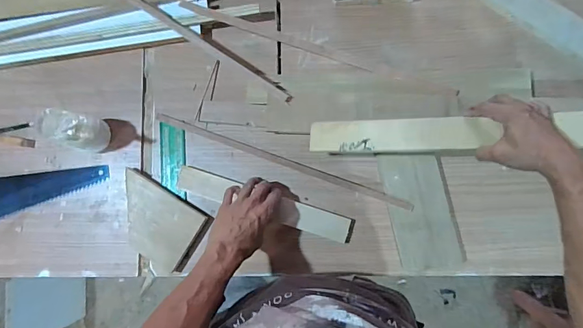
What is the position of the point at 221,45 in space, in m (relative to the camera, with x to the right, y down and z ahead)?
(-0.130, -0.222, 0.686)

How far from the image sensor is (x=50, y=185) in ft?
2.281

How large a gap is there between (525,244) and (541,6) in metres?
0.415

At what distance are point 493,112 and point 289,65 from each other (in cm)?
35.4

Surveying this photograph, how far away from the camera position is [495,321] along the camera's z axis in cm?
131.3

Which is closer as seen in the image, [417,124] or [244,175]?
[417,124]

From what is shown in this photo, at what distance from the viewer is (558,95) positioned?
0.661 metres

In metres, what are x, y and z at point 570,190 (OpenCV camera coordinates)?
(0.310, 0.030, 0.409)

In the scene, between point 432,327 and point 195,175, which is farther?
point 432,327

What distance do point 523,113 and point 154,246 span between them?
607 millimetres

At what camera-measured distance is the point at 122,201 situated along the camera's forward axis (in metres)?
0.687

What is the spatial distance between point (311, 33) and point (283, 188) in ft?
0.965

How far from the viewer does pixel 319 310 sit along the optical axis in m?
0.390

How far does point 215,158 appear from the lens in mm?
678

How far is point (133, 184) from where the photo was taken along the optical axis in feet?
2.192

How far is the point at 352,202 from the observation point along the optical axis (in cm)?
65.8

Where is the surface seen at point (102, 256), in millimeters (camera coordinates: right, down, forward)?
(-348, 170, 677)

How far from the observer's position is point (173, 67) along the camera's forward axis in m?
0.752

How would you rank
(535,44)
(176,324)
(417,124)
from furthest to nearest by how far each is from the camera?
(535,44), (417,124), (176,324)

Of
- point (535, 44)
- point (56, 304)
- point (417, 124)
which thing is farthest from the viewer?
point (56, 304)

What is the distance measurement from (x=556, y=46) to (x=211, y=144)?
63.3 cm

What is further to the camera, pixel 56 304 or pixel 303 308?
pixel 56 304

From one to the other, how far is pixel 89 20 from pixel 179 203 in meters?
0.379
